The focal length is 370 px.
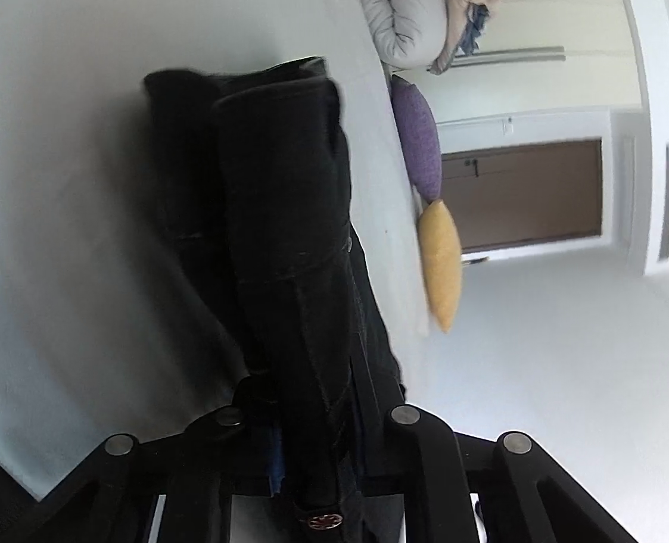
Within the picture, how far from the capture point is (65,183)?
86 millimetres

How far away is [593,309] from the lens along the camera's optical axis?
2.602 metres

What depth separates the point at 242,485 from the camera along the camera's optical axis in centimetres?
6.8

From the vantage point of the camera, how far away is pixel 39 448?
67 millimetres

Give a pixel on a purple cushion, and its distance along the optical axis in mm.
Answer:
[417, 134], 1028 mm

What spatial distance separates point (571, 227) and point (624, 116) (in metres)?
1.268

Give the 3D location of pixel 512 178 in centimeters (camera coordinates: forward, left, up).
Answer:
(297.9, -161.0, 81.7)

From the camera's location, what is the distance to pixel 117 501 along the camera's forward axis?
0.162 feet

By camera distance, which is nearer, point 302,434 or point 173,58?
point 302,434

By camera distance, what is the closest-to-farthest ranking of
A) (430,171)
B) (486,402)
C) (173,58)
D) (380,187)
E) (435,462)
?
(435,462)
(173,58)
(380,187)
(430,171)
(486,402)

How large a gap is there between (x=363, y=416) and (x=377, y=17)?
0.920 meters

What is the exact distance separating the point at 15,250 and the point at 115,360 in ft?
0.157

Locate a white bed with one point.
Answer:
(0, 116)

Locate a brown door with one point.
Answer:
(525,193)

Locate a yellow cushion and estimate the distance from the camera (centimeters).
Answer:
(441,265), 106.0 centimeters

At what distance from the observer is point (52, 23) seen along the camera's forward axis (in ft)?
0.231

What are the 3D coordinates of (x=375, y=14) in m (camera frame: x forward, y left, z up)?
(0.731, -0.104, 0.618)

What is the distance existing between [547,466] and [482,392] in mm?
2461

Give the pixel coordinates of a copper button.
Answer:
(325, 521)

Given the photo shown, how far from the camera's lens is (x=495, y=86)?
2385 millimetres

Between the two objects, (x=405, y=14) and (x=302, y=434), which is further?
(x=405, y=14)

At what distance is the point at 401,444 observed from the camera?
3.01 inches
